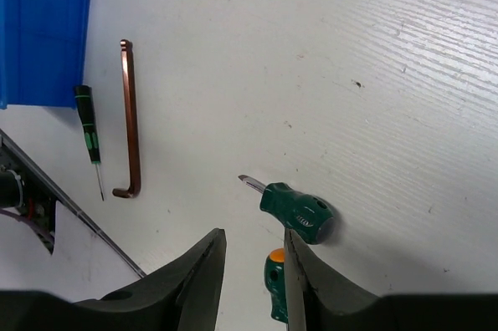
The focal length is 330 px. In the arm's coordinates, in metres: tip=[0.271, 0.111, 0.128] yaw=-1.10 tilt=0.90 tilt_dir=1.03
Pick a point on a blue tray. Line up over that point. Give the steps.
Blue tray: pixel (43, 27)
Going straight down, the gripper lands at: (347, 201)
Error right in the picture ≈ -0.341 m
Error up in the picture ≈ 0.171 m
Picture right, in the arm's axes = (cos(yaw), sin(yaw)) = (cos(-1.10), sin(-1.10)) = (0.454, -0.891)
Picture up, in the arm's axes = (-sin(yaw), cos(yaw)) = (0.891, 0.454)
Move = error right · picture right + error up · picture up = -0.341 · (0.454, -0.891) + 0.171 · (0.891, 0.454) = (-0.002, 0.381) m
New position = tip + move = (0.271, 0.111) + (-0.002, 0.381) = (0.269, 0.492) m
Distance to move = √((-0.002)² + 0.381²) = 0.381 m
Lined up before moving (within 0.02 m)? 0.381 ≥ 0.02, so no
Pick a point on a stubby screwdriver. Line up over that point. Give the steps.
Stubby screwdriver: pixel (300, 211)
Going straight down, the gripper lands at: (347, 201)
Error right in the picture ≈ -0.025 m
Error up in the picture ≈ -0.007 m
Picture right, in the arm's axes = (cos(yaw), sin(yaw)) = (cos(-1.10), sin(-1.10)) = (0.454, -0.891)
Picture up, in the arm's axes = (-sin(yaw), cos(yaw)) = (0.891, 0.454)
Move = error right · picture right + error up · picture up = -0.025 · (0.454, -0.891) + (-0.007) · (0.891, 0.454) = (-0.018, 0.019) m
New position = tip + move = (0.271, 0.111) + (-0.018, 0.019) = (0.253, 0.130) m
Distance to move = √((-0.018)² + 0.019²) = 0.026 m
Lined up before moving (within 0.02 m)? 0.026 ≥ 0.02, so no
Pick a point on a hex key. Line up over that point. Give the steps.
Hex key: pixel (127, 60)
Going straight down, the gripper lands at: (347, 201)
Error right in the picture ≈ -0.250 m
Error up in the picture ≈ 0.131 m
Picture right, in the arm's axes = (cos(yaw), sin(yaw)) = (cos(-1.10), sin(-1.10)) = (0.454, -0.891)
Picture up, in the arm's axes = (-sin(yaw), cos(yaw)) = (0.891, 0.454)
Move = error right · picture right + error up · picture up = -0.250 · (0.454, -0.891) + 0.131 · (0.891, 0.454) = (0.003, 0.282) m
New position = tip + move = (0.271, 0.111) + (0.003, 0.282) = (0.274, 0.393) m
Distance to move = √(0.003² + 0.282²) = 0.282 m
Lined up before moving (within 0.02 m)? 0.282 ≥ 0.02, so no
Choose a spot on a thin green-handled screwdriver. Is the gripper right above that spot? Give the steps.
Thin green-handled screwdriver: pixel (82, 92)
Going straight down, the gripper lands at: (347, 201)
Error right in the picture ≈ -0.341 m
Error up in the picture ≈ 0.106 m
Picture right, in the arm's axes = (cos(yaw), sin(yaw)) = (cos(-1.10), sin(-1.10)) = (0.454, -0.891)
Picture up, in the arm's axes = (-sin(yaw), cos(yaw)) = (0.891, 0.454)
Move = error right · picture right + error up · picture up = -0.341 · (0.454, -0.891) + 0.106 · (0.891, 0.454) = (-0.060, 0.352) m
New position = tip + move = (0.271, 0.111) + (-0.060, 0.352) = (0.211, 0.463) m
Distance to move = √((-0.060)² + 0.352²) = 0.357 m
Lined up (within 0.02 m)? 0.357 ≥ 0.02, so no
